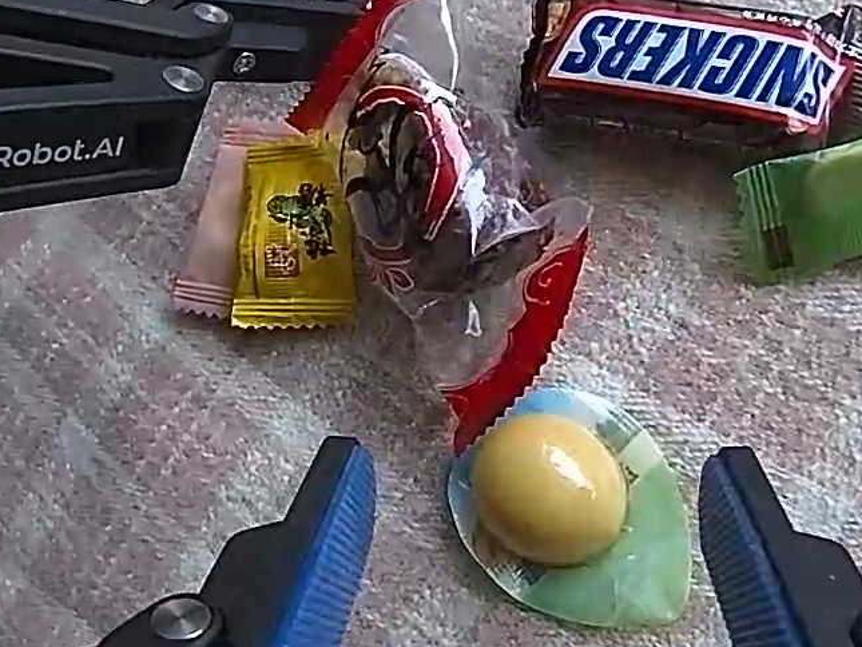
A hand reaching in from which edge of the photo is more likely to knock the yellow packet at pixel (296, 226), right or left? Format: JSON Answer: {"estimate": "left"}
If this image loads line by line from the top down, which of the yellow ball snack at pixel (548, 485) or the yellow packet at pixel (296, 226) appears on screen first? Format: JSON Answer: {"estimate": "the yellow packet"}
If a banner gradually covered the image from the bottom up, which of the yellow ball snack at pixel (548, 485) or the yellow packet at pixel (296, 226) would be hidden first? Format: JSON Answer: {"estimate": "the yellow ball snack"}
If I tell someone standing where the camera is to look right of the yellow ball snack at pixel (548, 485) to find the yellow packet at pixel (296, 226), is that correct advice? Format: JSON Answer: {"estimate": "no"}
